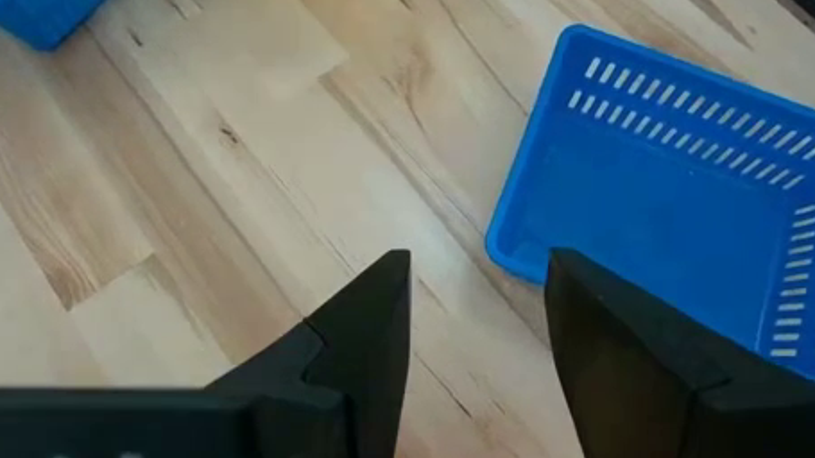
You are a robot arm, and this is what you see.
The arm's lateral step to align the jaws with the blue basket located at (706, 208) is thirteen centimetres to the right.
The fingertips would come level with the blue basket located at (706, 208) after a forward move of sixteen centimetres.
